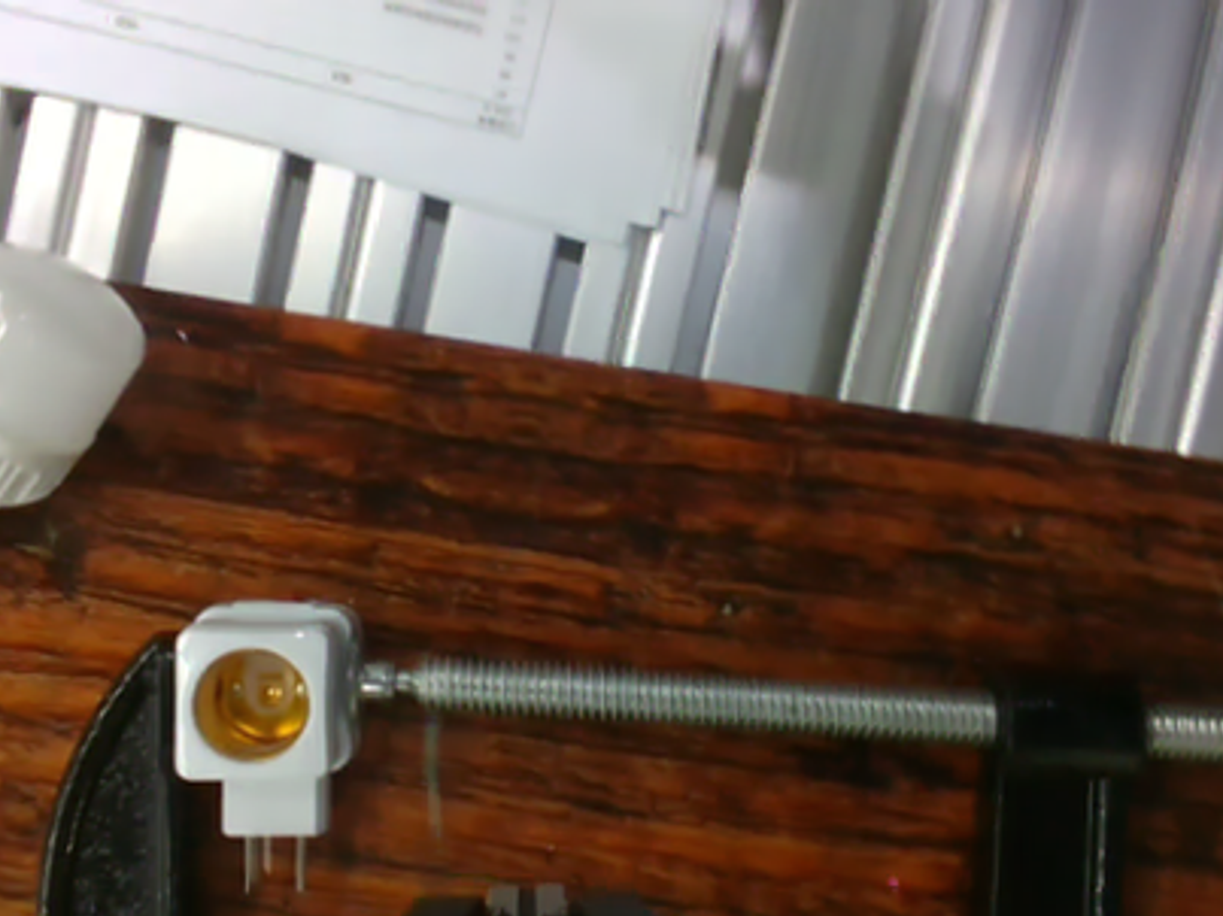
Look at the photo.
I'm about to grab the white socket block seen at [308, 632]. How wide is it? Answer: 1.8in
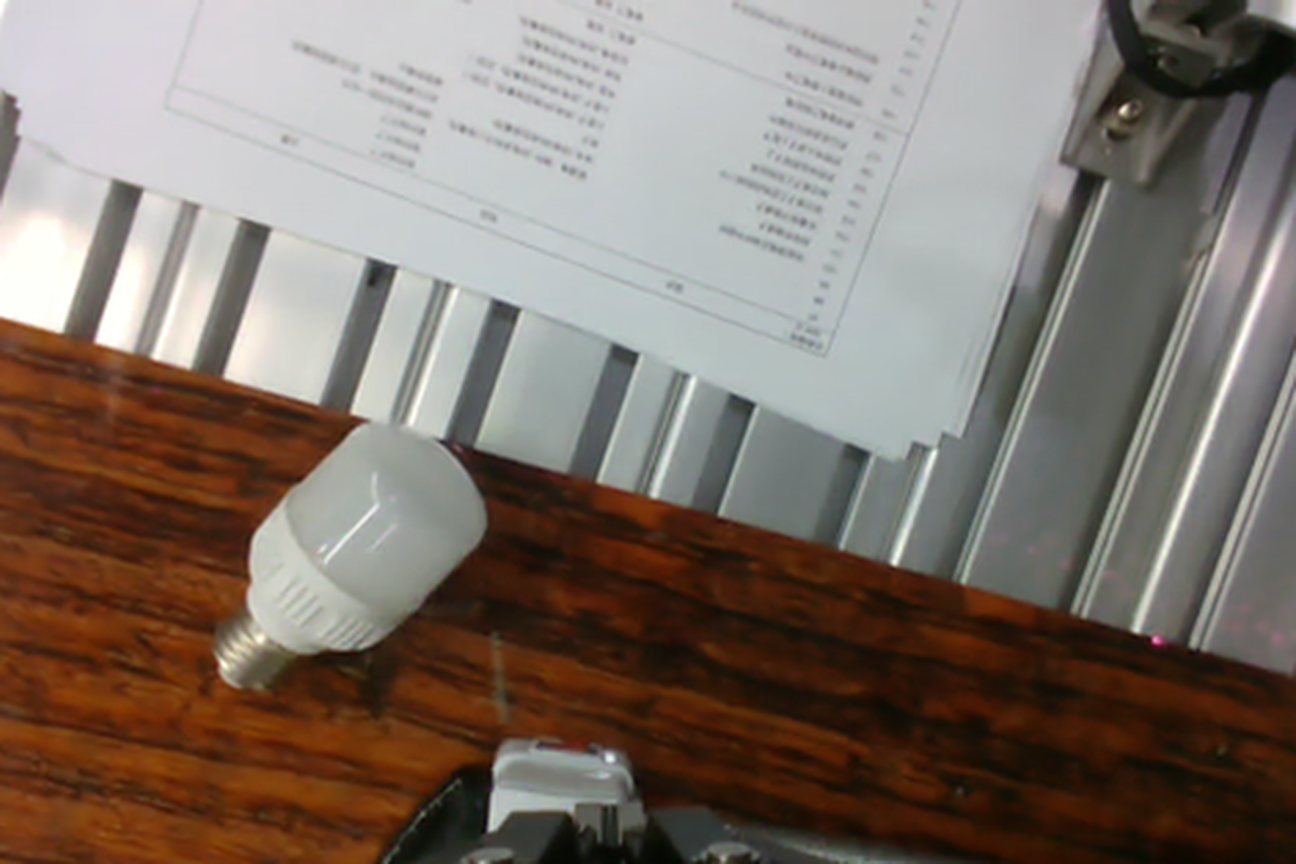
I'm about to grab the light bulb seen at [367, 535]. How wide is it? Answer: 1.8in
